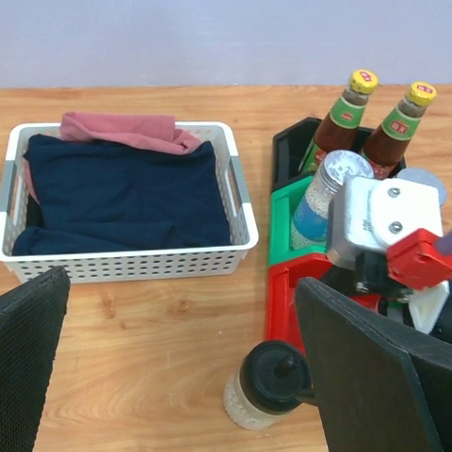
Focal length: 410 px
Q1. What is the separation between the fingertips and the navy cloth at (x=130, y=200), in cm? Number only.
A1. 38

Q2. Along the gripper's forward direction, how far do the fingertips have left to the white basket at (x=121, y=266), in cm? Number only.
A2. 19

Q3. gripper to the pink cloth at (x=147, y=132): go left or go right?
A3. left

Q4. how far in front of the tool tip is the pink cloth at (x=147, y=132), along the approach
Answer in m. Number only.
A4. 0.37

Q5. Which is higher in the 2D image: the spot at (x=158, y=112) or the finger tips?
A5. the spot at (x=158, y=112)

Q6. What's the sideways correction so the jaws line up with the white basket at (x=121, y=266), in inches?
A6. left 3

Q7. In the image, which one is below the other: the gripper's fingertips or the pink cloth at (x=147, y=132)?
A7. the gripper's fingertips

